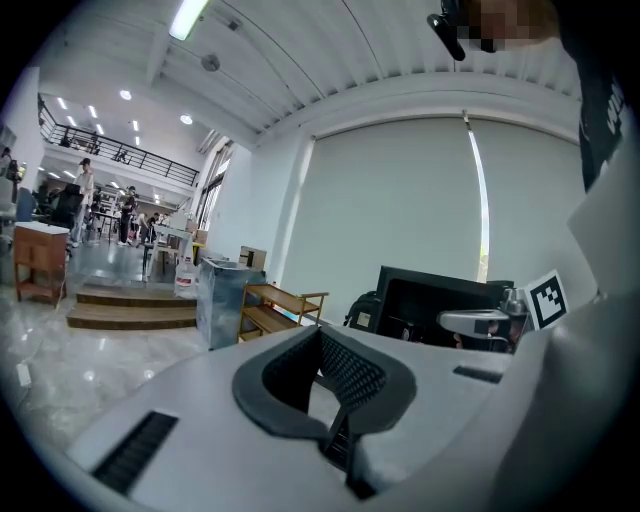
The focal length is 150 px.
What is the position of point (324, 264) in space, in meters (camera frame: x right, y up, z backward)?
(0.073, -0.111, -1.406)

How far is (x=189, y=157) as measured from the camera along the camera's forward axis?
431.3 cm

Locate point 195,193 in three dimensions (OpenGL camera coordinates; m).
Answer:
(-4.626, 2.266, -4.666)

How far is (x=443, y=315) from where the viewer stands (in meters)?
0.18

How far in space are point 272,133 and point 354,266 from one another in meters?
2.28

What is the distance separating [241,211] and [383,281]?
7.357ft

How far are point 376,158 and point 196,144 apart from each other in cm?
691.6

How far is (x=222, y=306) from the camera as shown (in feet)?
3.77

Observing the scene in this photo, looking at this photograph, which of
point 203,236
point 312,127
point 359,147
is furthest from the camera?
point 203,236

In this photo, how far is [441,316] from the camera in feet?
0.59

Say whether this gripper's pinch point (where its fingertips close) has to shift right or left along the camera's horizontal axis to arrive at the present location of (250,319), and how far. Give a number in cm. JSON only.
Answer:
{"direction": "left", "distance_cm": 56.6}

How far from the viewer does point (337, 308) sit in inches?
49.93

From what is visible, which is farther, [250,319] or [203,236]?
[203,236]

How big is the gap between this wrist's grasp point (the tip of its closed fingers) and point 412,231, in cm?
117.9

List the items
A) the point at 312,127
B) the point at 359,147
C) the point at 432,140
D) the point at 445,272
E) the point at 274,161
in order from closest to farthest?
1. the point at 445,272
2. the point at 432,140
3. the point at 359,147
4. the point at 312,127
5. the point at 274,161

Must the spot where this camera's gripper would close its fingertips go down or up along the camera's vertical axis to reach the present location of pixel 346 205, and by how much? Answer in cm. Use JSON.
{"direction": "up", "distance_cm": 49.7}

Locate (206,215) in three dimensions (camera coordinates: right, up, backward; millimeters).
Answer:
(-3558, 1204, -4203)

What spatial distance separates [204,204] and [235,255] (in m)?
4.07

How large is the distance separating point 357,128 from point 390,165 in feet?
2.36

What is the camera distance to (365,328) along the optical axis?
0.91 metres

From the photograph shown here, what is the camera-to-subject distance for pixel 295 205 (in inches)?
67.15

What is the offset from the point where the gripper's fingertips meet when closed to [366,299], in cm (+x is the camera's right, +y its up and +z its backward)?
(34.6, -28.0, -91.0)

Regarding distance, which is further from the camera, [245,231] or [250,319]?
[245,231]

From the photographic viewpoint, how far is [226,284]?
1.17 metres

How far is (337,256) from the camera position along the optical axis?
4.413ft

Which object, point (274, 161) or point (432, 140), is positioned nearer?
point (432, 140)

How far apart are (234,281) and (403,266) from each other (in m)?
1.39
